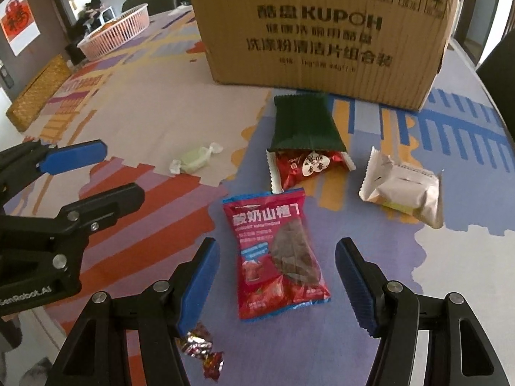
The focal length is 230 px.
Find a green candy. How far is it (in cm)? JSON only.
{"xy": [195, 160], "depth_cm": 18.0}
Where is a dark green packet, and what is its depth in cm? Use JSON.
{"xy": [304, 125], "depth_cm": 16.8}
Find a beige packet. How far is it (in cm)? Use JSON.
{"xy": [404, 188], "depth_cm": 13.2}
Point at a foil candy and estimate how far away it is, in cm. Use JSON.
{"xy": [204, 351], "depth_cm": 10.0}
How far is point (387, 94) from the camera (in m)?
0.191
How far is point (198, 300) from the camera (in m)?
0.078
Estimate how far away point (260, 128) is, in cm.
20.2
